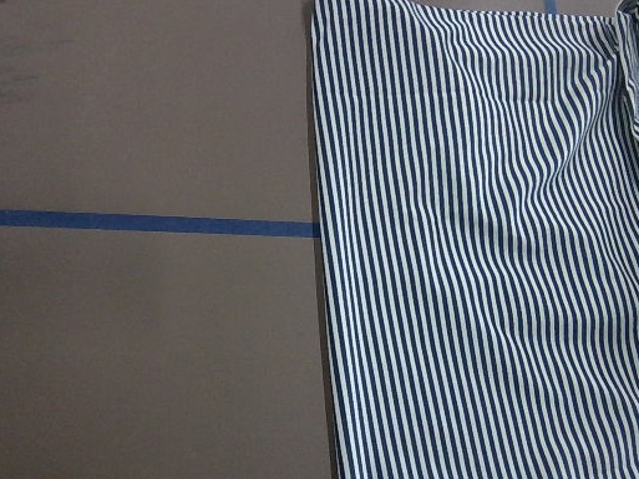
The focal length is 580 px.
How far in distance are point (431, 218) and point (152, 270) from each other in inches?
7.25

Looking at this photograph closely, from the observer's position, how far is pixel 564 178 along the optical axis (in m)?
0.414

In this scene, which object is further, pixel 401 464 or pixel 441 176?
pixel 441 176

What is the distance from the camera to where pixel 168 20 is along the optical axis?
15.60 inches

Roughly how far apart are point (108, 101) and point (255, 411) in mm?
217

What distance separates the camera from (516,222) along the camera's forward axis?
398 mm

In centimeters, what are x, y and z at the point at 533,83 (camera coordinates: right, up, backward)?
(15.9, 11.5, -43.1)

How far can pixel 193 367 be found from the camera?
34.3 cm

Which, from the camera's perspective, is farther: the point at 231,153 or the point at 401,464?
the point at 231,153

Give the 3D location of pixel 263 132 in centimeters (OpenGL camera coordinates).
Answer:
(-3.7, 7.1, -38.8)

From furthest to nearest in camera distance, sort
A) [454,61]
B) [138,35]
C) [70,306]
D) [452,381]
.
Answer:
[454,61], [138,35], [452,381], [70,306]

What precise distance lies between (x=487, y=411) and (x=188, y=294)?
201mm

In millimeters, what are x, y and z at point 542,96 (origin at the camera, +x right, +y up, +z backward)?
(166, 107, -432)

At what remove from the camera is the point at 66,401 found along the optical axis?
327mm

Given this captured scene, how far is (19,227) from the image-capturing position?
0.346 m

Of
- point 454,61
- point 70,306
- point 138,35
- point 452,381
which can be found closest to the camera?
point 70,306

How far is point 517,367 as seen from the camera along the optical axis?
37.4cm

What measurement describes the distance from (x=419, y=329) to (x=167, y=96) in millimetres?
223

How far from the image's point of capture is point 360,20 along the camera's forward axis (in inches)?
16.39

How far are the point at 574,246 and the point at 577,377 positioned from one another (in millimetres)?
89

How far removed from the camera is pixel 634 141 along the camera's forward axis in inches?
17.40

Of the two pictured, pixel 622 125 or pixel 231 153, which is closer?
pixel 231 153

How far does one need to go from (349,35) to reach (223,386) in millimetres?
255
